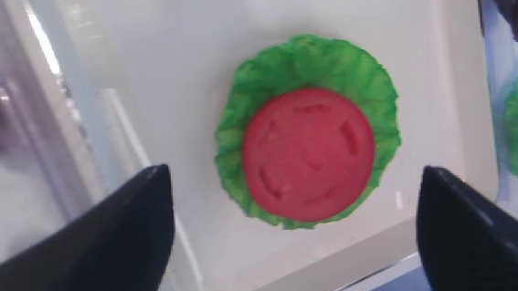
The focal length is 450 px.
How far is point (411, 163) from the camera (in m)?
0.33
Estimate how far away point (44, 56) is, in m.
0.23
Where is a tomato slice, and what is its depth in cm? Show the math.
Pixel: (309, 148)
Endpoints: (308, 88), (308, 221)
Size in pixels = 221 - 88 = 133 px
Real size ~ 7.9 cm
Distance = focal length * real size / size in pixels = 450 * 7.9 / 133 = 26.7 cm
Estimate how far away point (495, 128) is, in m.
0.33
